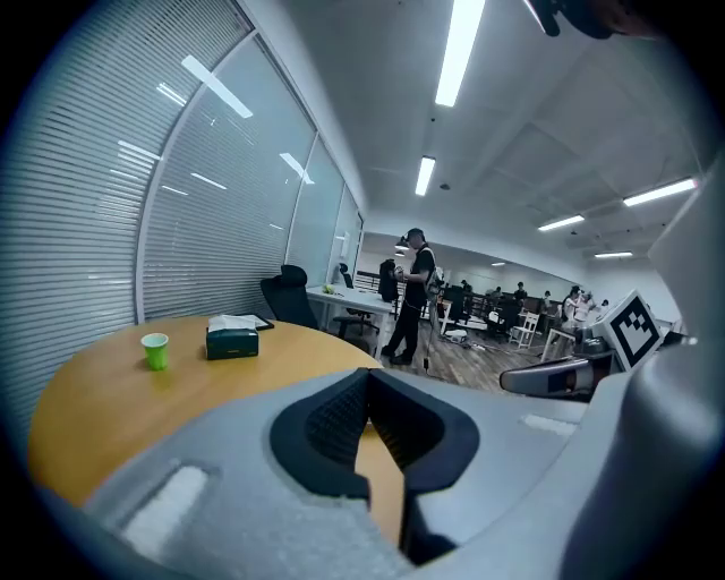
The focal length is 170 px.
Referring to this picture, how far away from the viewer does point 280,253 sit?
1.358 m

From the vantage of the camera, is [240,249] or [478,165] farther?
[478,165]

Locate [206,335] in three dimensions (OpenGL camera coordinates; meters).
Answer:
(-0.444, -0.140, -0.374)

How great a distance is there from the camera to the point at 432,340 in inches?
118.69

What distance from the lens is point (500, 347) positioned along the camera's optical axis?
9.821 ft

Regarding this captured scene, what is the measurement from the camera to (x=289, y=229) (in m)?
1.407

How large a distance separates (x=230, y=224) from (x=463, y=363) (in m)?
3.048

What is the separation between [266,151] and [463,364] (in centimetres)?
322.2

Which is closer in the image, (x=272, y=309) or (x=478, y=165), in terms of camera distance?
(x=272, y=309)

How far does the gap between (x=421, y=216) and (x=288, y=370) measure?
179.02 inches

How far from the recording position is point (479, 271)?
449.7 cm

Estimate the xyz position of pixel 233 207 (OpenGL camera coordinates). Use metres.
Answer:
(-0.753, 0.456, -0.801)

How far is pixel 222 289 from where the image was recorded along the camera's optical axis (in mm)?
840

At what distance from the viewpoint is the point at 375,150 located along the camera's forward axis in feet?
9.149

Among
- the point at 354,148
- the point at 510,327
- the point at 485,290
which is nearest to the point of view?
the point at 354,148

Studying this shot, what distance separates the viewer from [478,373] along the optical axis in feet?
6.392

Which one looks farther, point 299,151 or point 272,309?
point 299,151

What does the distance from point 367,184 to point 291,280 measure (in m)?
3.534

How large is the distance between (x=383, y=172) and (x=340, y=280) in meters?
2.564

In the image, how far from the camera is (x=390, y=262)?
2.080 m

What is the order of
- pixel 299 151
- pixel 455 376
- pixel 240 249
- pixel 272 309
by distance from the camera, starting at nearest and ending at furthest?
pixel 240 249 → pixel 272 309 → pixel 299 151 → pixel 455 376

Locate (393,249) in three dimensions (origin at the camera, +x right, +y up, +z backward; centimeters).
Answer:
(86.3, 107.6, -489.4)

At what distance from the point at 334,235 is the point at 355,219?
49.72 inches
